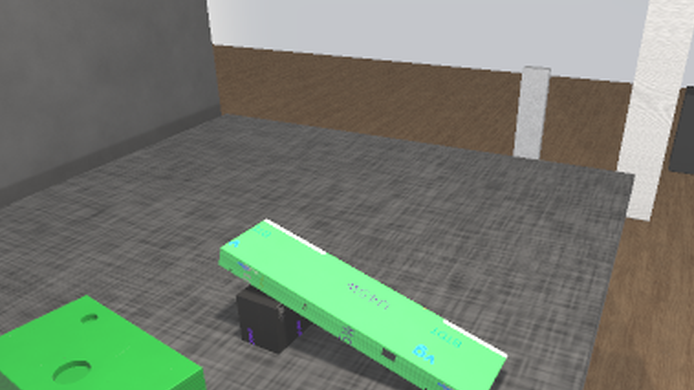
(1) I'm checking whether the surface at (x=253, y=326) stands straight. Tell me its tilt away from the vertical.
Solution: 0°
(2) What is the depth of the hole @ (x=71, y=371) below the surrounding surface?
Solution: 0.004 metres
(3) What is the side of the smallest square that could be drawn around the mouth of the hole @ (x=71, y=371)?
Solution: 0.021 metres
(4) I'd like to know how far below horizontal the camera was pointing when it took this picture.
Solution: 24°
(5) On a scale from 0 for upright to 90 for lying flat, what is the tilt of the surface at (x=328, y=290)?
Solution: 74°
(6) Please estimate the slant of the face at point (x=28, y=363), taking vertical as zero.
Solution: 90°
